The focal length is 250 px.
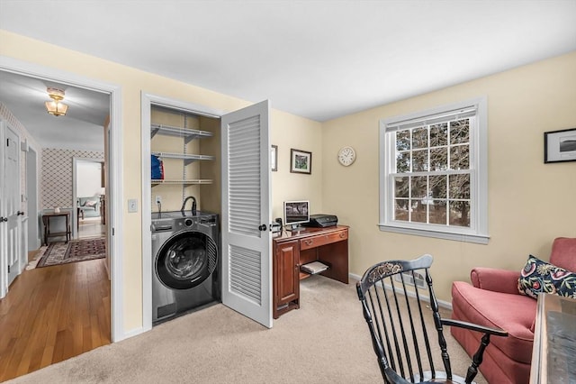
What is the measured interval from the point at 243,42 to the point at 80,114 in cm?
324

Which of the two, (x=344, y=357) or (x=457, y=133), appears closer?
(x=344, y=357)

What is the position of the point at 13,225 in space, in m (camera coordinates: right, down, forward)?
(-3.86, 0.48, 3.52)

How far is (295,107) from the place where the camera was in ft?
11.0

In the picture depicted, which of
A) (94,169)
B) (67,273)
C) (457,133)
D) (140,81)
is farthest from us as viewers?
(94,169)

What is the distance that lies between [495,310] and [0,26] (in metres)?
3.82

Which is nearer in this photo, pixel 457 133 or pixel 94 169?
pixel 457 133

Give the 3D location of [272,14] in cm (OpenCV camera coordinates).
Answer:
(-10, -112, 158)

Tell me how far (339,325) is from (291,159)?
2.17 meters

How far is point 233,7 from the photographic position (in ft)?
4.97

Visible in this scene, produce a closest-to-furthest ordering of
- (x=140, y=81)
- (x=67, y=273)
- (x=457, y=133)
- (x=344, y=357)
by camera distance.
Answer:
(x=344, y=357), (x=140, y=81), (x=457, y=133), (x=67, y=273)

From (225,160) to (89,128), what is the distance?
3578mm

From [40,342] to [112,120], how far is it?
1.98 metres

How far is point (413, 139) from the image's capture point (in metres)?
3.07

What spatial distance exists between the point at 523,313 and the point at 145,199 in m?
3.02

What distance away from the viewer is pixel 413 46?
1927mm

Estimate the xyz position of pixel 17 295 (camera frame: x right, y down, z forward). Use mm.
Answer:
(-3294, 1255, 3043)

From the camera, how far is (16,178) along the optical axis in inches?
147

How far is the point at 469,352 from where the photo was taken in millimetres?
1870

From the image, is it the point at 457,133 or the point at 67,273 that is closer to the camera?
the point at 457,133

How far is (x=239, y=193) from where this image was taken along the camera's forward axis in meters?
2.56

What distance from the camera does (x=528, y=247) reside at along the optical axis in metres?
2.23

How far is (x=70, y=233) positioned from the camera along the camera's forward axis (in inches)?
243
